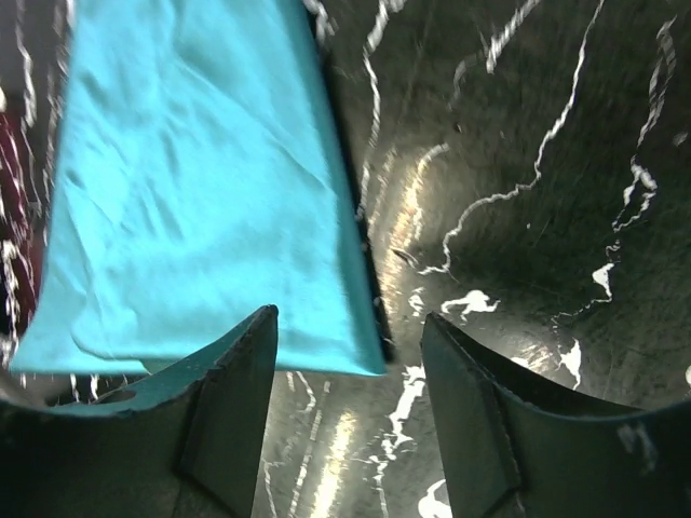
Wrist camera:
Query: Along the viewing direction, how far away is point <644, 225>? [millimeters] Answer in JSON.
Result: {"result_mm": 139}
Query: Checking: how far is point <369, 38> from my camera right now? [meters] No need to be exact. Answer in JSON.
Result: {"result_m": 0.17}
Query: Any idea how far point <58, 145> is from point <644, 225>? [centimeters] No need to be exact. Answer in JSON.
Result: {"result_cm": 36}
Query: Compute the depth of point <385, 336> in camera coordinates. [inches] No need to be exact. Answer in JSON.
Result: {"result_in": 8}
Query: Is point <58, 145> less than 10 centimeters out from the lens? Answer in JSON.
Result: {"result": false}
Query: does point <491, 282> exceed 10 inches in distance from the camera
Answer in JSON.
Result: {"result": false}
